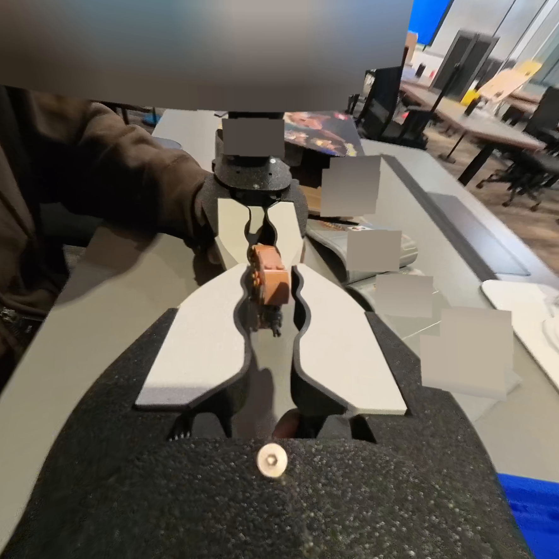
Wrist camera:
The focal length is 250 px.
### i need the depth for the spot at pixel (438, 250)
The depth is 45.3 centimeters.

### i need the depth for the spot at pixel (141, 396)
The depth is 6.3 centimeters.

### i need the depth for the spot at pixel (508, 137)
The depth is 198.7 centimeters.

### i need the depth for the spot at pixel (181, 269)
The depth is 30.2 centimeters.

### i need the depth for the spot at pixel (443, 111)
The depth is 209.8 centimeters.

